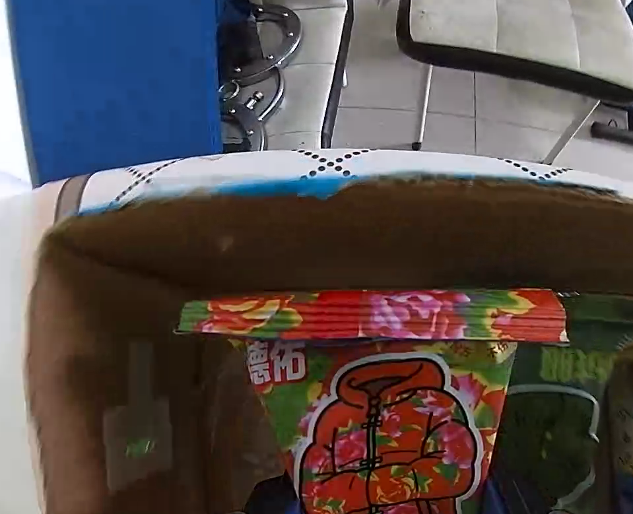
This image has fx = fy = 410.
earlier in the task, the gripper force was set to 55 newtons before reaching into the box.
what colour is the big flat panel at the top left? it's blue.
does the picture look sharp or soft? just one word soft
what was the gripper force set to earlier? 55 newtons
Find the distance between the surface at (321, 359) and the camera. In cm, please. Roughly is fine. 8 centimetres
Identify the one closer to the camera: the red floral snack bag at (391, 437) or the cardboard box at (140, 258). the red floral snack bag
Of the surface at (397, 163) and the surface at (250, 415), which has the smaller depth? the surface at (397, 163)
Checking: how far is the surface at (604, 364) from my camera right now? In cm, please. Roughly is fine. 11 centimetres
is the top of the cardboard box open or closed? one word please open
